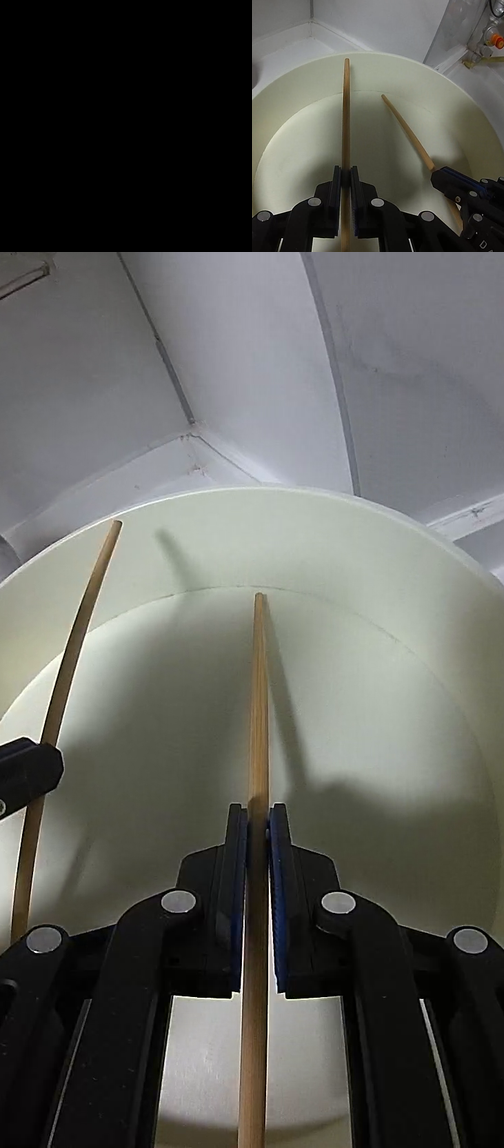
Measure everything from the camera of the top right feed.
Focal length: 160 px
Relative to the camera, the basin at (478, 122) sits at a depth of 178 mm.
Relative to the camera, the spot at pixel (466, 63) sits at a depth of 382 mm.
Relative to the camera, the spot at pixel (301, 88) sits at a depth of 158 mm.
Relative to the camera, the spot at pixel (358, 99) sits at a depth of 203 mm.
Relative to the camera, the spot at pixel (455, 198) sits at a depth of 114 mm.
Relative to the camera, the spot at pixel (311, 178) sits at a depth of 143 mm.
